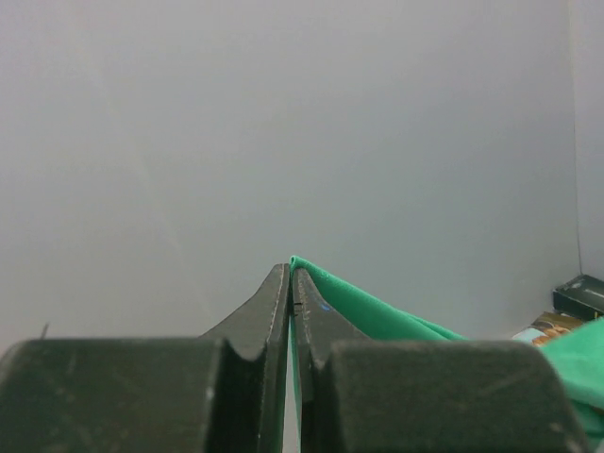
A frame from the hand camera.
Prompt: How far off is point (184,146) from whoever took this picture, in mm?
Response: about 540 mm

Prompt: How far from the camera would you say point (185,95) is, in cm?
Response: about 52.3 cm

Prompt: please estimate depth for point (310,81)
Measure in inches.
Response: about 22.6 in

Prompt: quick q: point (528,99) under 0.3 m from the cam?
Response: nope

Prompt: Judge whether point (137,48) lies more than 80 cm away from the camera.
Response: nope

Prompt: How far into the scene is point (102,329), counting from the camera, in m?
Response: about 0.568 m

